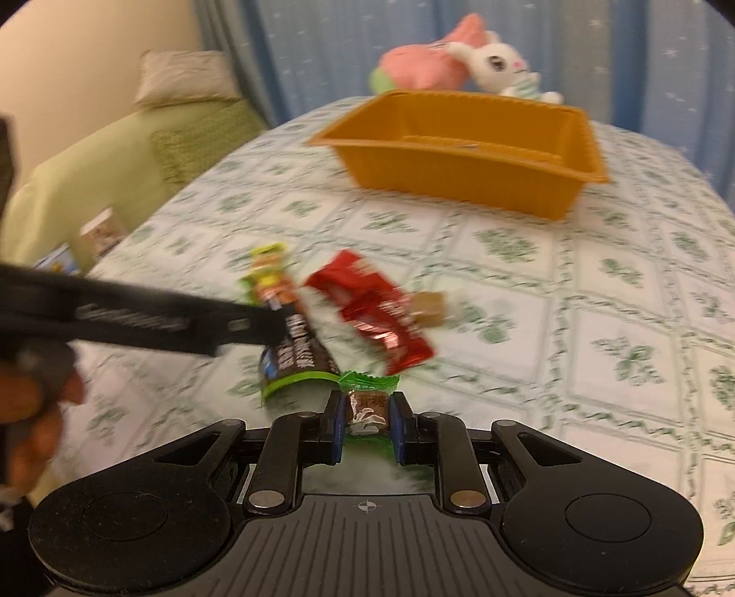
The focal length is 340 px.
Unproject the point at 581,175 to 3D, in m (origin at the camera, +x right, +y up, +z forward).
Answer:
(0.162, 0.107, 0.206)

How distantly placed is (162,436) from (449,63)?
60.6 cm

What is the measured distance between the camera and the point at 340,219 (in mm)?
308

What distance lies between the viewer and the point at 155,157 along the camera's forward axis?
1026 millimetres

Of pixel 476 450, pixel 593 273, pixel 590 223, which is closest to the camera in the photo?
pixel 476 450

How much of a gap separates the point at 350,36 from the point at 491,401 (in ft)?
3.661

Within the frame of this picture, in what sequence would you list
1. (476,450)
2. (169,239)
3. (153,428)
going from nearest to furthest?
1. (476,450)
2. (153,428)
3. (169,239)

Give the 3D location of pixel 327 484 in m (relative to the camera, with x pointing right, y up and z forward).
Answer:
(-0.018, -0.078, 0.148)

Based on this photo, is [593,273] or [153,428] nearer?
[153,428]

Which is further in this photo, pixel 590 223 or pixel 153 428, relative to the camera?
pixel 590 223

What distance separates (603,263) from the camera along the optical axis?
0.223m

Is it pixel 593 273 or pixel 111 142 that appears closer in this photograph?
pixel 593 273

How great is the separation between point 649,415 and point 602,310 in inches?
3.20

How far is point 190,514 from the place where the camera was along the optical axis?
48 millimetres

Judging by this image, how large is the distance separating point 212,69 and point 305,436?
5.071 feet

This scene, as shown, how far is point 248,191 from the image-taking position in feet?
1.271

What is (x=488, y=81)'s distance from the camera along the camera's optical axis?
0.416 meters

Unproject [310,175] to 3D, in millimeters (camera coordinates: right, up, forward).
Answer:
(-68, 173, 390)

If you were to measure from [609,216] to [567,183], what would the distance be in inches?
3.54

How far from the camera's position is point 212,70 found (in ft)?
3.391

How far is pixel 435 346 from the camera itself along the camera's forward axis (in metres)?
0.196

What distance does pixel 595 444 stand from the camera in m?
0.136

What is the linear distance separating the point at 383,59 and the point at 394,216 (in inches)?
15.08
